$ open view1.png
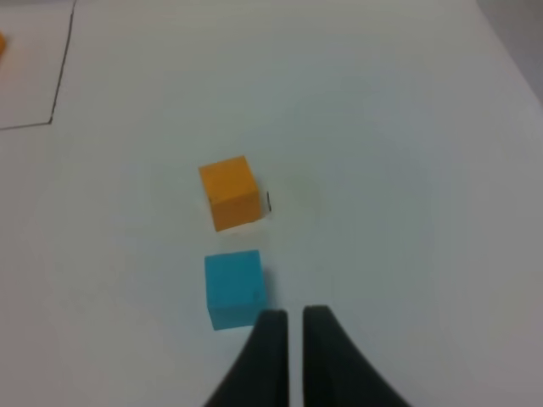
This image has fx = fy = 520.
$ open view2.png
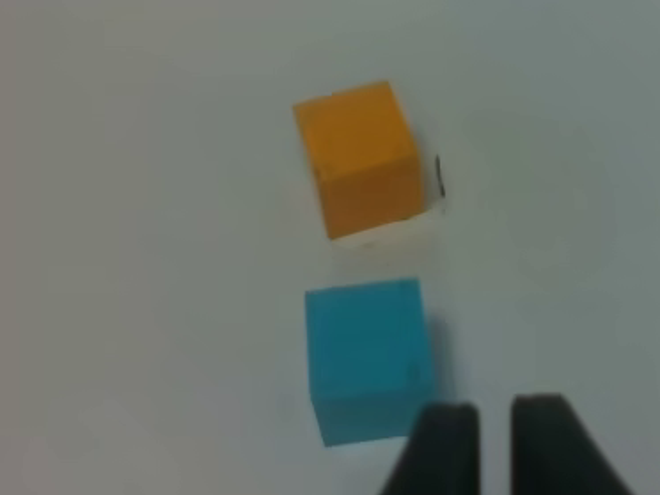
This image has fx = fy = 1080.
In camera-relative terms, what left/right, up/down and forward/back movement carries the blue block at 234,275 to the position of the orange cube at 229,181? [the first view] 0.008 m to the left; 0.067 m up; 0.049 m forward.
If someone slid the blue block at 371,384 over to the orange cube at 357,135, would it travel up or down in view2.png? Up.
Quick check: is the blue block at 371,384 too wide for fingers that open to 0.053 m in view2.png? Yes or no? No.
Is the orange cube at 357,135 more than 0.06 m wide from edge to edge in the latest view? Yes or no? No.
